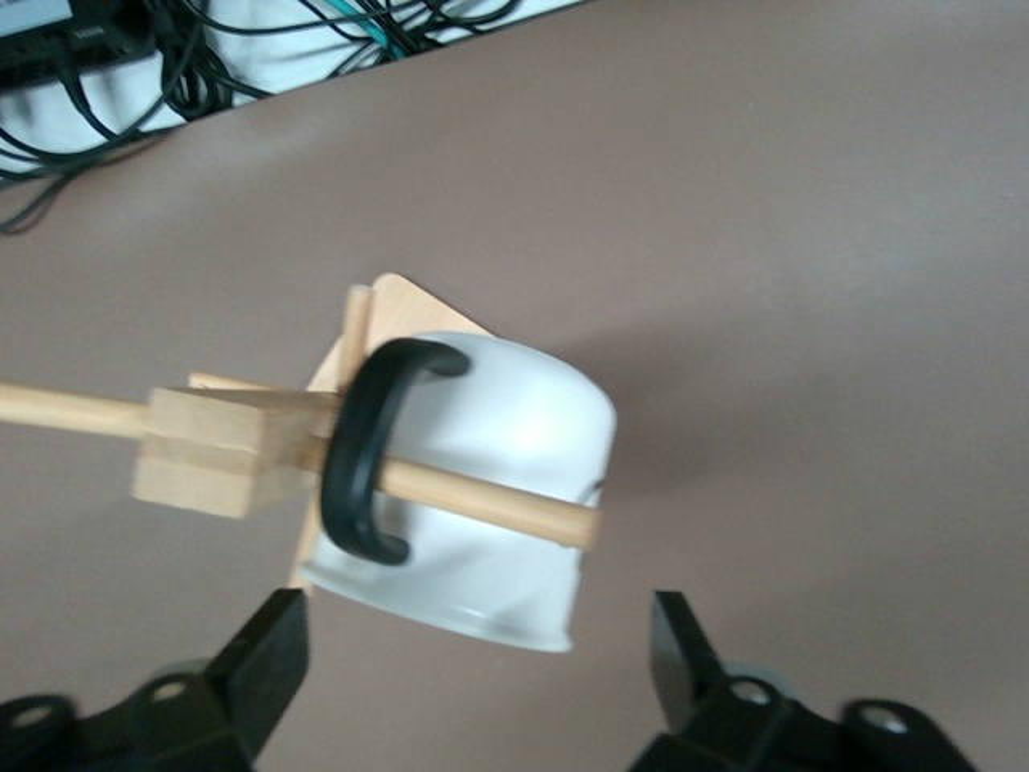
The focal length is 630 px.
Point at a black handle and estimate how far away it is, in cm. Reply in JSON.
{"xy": [373, 401], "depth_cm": 15.3}
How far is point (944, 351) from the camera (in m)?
0.48
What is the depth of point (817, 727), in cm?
10.3
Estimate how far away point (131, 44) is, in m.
0.47
